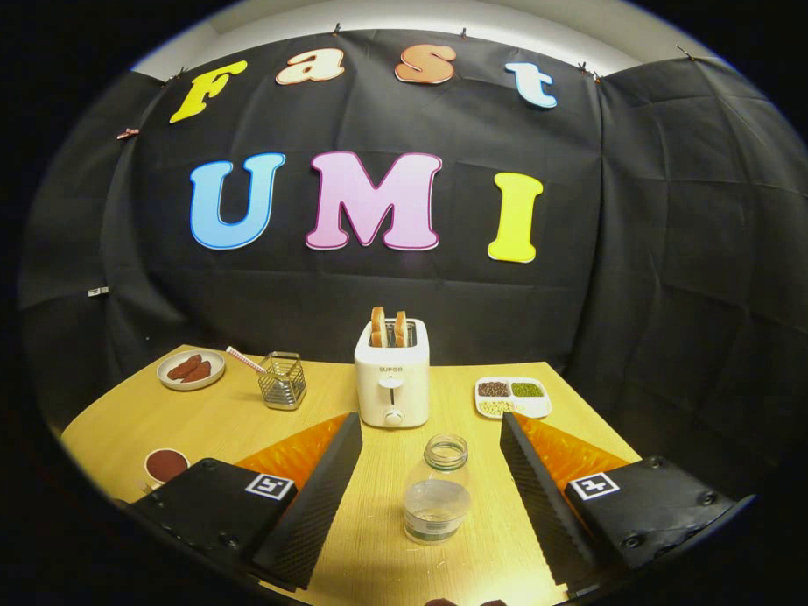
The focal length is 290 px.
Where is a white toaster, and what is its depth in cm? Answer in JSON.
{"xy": [390, 368], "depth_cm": 40.8}
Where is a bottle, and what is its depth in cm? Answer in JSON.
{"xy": [438, 497], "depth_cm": 17.0}
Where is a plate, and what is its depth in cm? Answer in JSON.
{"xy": [212, 355], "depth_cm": 57.8}
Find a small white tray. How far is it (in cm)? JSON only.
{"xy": [530, 405], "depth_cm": 50.0}
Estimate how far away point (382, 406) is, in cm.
42.3
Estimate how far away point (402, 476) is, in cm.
33.5
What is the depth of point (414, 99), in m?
0.632
